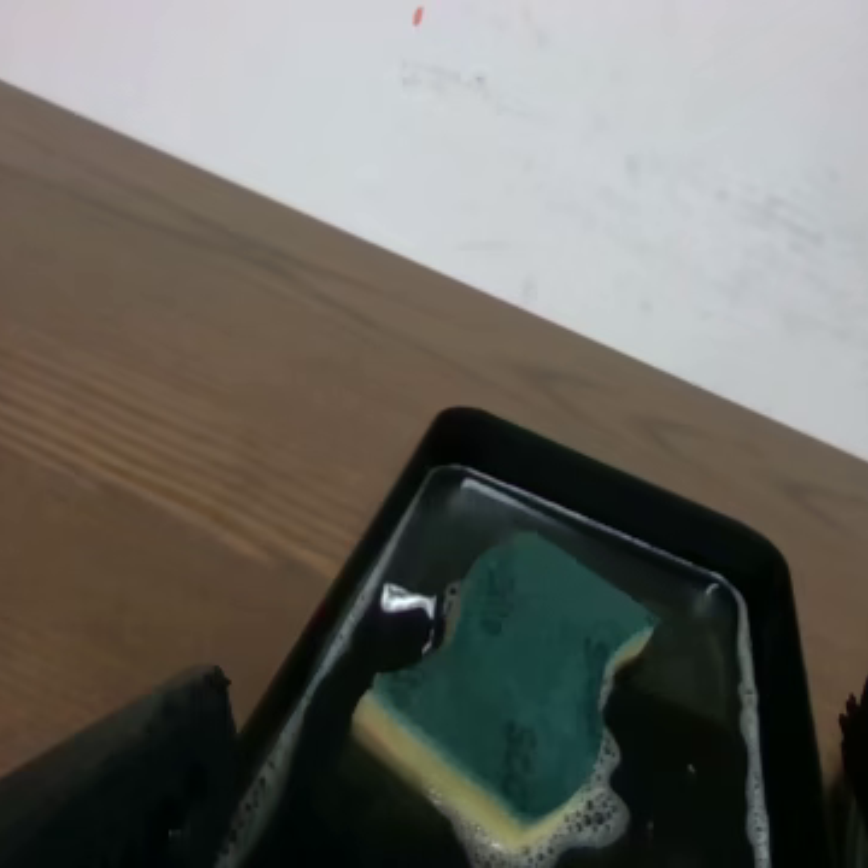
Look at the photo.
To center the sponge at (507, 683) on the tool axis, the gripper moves 0.4in to the left and 4.7in down.
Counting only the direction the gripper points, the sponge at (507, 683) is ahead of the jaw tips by 5.2in.
